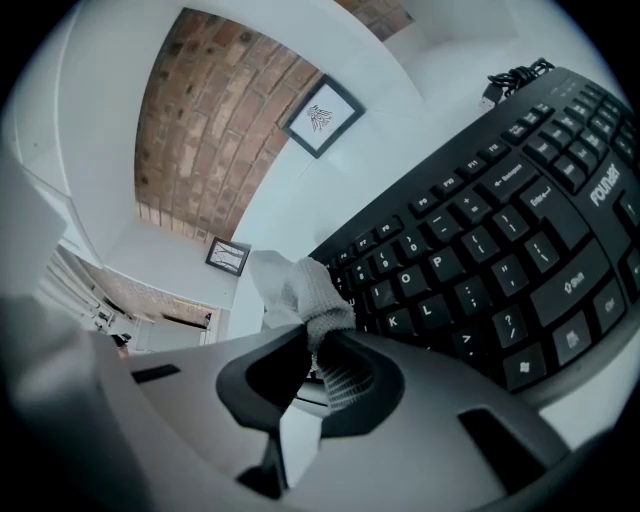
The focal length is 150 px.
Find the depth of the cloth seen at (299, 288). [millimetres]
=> 106
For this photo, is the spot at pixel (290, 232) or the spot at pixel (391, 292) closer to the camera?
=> spot at pixel (391, 292)
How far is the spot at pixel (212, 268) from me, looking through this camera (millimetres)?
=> 535
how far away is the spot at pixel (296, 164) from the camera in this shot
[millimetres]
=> 364
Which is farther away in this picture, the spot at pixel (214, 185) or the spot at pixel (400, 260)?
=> spot at pixel (214, 185)
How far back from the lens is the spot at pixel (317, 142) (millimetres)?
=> 306
